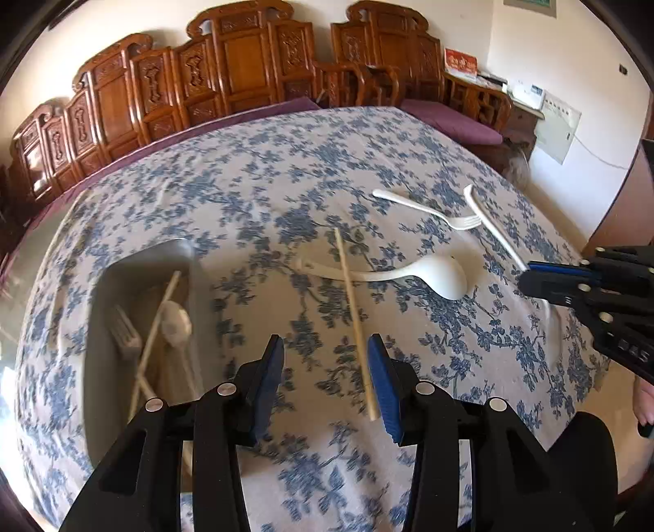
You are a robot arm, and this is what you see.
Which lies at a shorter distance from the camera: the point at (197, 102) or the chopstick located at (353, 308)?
chopstick located at (353, 308)

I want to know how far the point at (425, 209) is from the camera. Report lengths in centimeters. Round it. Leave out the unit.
30

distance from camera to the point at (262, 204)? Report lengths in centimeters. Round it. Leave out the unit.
31

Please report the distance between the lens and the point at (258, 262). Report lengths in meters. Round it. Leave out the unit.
0.25

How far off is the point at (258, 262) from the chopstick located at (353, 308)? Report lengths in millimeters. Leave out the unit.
109

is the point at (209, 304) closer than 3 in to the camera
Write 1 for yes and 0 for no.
0

